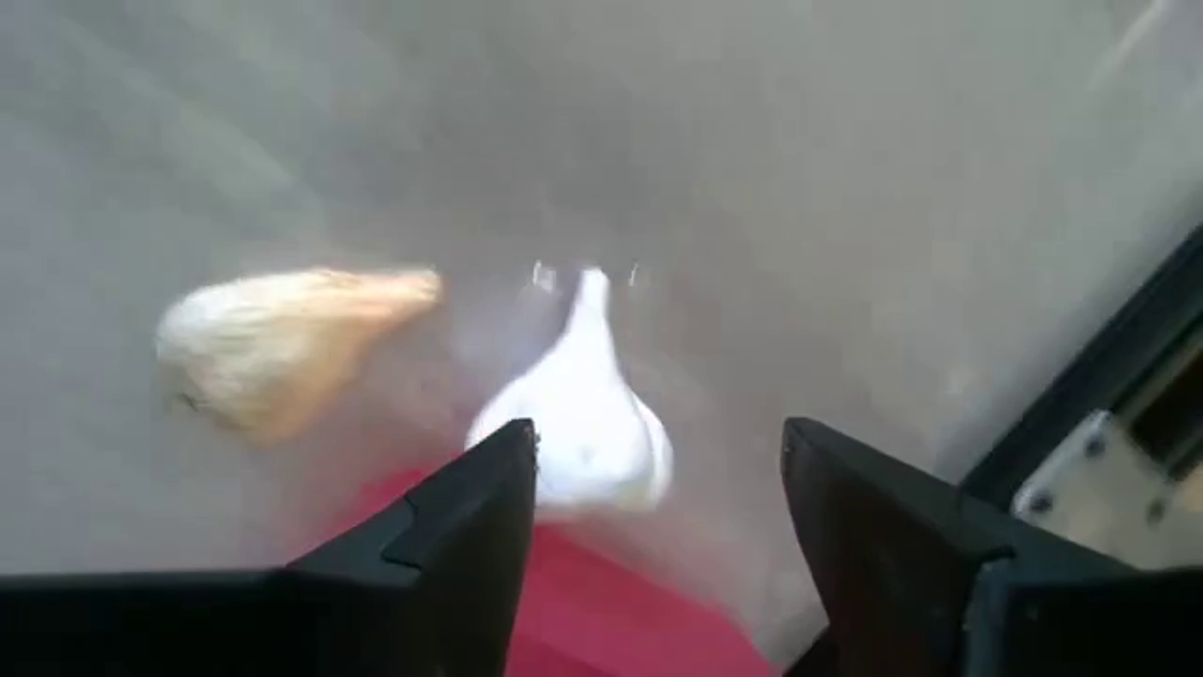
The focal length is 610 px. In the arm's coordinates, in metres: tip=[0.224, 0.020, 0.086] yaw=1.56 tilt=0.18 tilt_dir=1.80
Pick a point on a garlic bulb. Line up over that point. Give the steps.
Garlic bulb: at (579, 424)
Going straight down, the gripper lands at: (595, 307)
Error right in the image: about -0.011 m
Error up in the image: about -0.020 m
Image right, in the arm's axes = (cos(yaw), sin(yaw)) = (cos(1.56), sin(1.56)) = (0.011, 1.000)
Image up, in the arm's axes = (-sin(yaw), cos(yaw)) = (-1.000, 0.011)
Move = error right * image right + error up * image up = -0.011 * (0.011, 1.000) + (-0.020) * (-1.000, 0.011) = (0.020, -0.011) m
New position = tip + move = (0.224, 0.020) + (0.020, -0.011) = (0.244, 0.009) m
Length of the move = sqrt(0.020^2 + (-0.011)^2) = 0.023 m
Lined up already (within 0.02 m)? 0.023 >= 0.02, so no
